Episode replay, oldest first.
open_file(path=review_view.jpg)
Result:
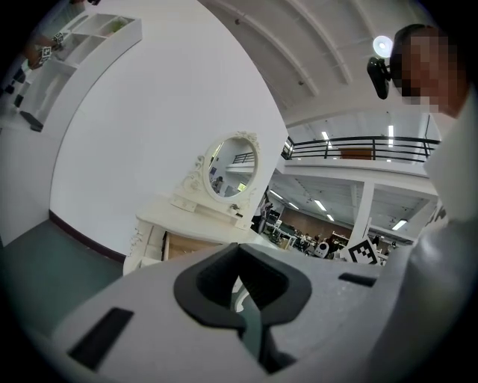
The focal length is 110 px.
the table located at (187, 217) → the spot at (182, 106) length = 0.829 m
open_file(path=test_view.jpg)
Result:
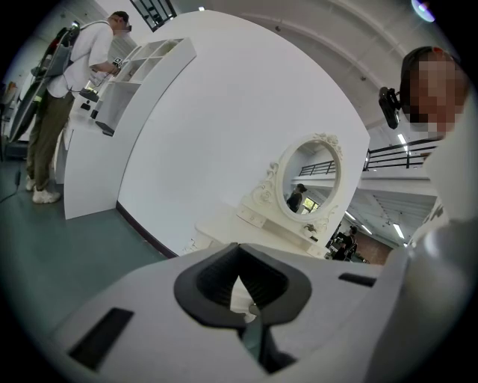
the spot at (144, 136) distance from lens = 0.798 m
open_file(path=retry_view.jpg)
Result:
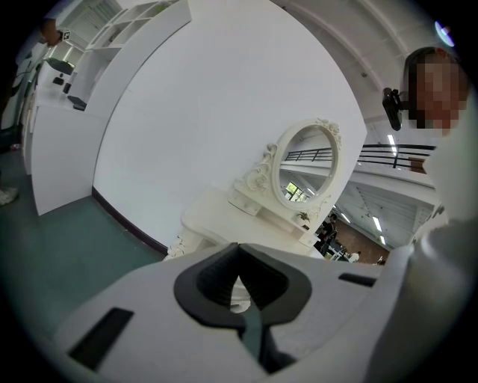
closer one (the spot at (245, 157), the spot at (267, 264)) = the spot at (267, 264)
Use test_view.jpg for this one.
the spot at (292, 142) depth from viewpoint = 0.728 m
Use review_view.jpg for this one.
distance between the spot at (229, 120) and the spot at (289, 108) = 5.962 m
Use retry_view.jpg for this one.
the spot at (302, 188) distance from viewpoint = 0.729 m
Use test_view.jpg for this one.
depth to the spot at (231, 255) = 0.092 m
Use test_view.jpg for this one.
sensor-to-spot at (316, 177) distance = 0.735 m
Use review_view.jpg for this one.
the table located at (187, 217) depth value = 0.646 m
